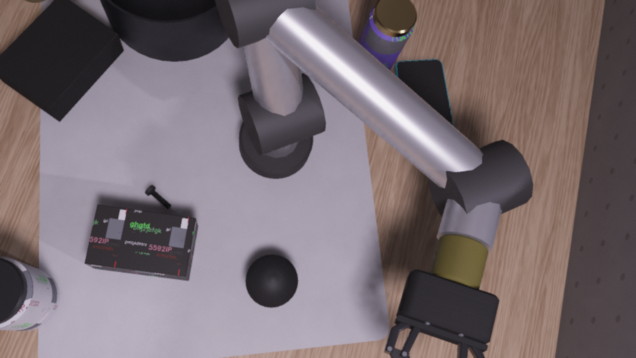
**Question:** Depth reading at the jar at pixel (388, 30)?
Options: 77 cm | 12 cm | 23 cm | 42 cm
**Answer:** 77 cm

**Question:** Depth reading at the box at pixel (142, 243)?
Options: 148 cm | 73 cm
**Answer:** 73 cm

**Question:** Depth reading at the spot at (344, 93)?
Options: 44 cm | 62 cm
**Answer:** 62 cm

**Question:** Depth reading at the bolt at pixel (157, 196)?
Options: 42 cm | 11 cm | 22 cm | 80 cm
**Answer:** 80 cm

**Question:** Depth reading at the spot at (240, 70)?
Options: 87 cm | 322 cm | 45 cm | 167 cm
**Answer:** 87 cm

